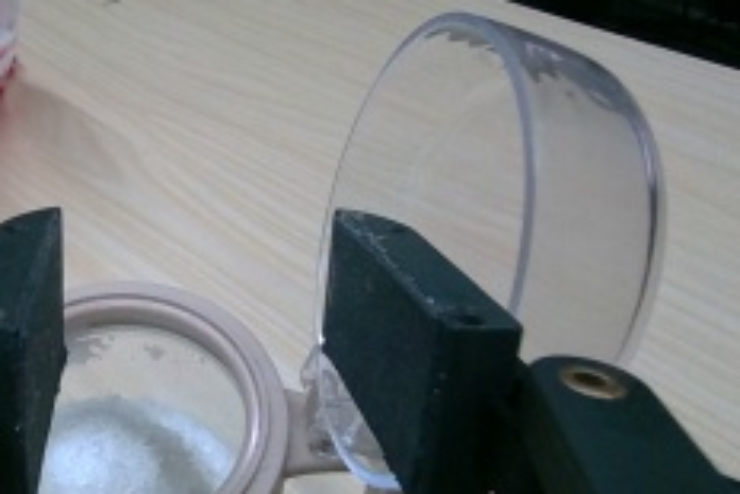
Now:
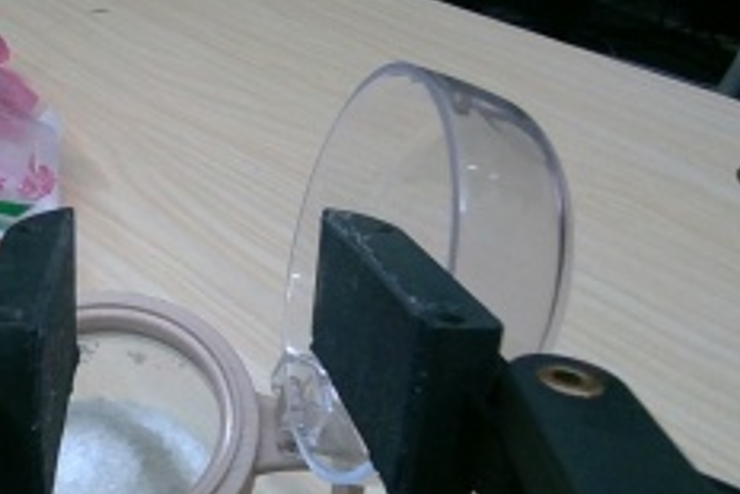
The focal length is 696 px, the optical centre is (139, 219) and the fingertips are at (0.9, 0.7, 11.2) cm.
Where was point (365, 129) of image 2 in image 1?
[405, 96]
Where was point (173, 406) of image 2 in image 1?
[194, 404]
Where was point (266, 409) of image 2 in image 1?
[296, 406]
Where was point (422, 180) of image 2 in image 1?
[482, 144]
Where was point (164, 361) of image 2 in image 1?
[183, 356]
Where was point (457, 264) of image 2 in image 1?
[534, 236]
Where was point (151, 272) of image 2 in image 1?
[166, 264]
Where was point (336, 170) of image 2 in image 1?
[370, 149]
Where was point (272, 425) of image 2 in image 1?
[303, 423]
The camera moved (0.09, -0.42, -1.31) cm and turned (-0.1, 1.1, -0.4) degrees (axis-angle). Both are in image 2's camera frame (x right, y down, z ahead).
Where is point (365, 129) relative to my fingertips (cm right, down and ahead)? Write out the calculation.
In image 1: (405, 96)
Lens distortion: small
Corrected for the turn = (405, 96) rotated by (0.1, -1.1, 0.4) degrees = (391, 97)
Parallax in y = 97 - 129 = -32 px
Pixels from centre = 97 - 219 = -122 px
Depth = (focal length * move down - pixels from centre * move ahead) / parallax = (696 * (-0.42) - (-122) * (-1.31)) / (-32) = (-292.32 - 159.82) / (-32) = -452.14 / (-32) = 14.1 cm
Right of the camera = (x - centre x) * depth / focal length = (365 - 139) * 14.1 / 696 = 4.6 cm
Down from the camera = (y - centre y) * depth / focal length = (129 - 219) * 14.1 / 696 = -1.8 cm
Offset = (right, down, depth) - fingertips = (4.6, -1.8, 14.1) - (0.9, 0.7, 11.2) = (3.7, -2.5, 2.9) cm
Between the fingers? no
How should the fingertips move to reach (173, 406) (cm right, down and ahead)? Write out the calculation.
In image 1: (194, 404)
Lens distortion: small
Corrected for the turn = (194, 404) rotated by (0.1, -1.1, 0.4) degrees = (179, 403)
Parallax in x = 179 - 173 = 6 px, too small to triangulate
Depth by eye ≈ 18.4 cm
Right of the camera = (x - centre x) * depth / focal length = (173 - 139) * 18.4 / 696 = 0.9 cm
Down from the camera = (y - centre y) * depth / focal length = (406 - 219) * 18.4 / 696 = 4.9 cm
Offset = (right, down, depth) - fingertips = (0.9, 4.9, 18.4) - (0.9, 0.7, 11.2) = (0.0, 4.2, 7.2) cm
Between the fingers? no
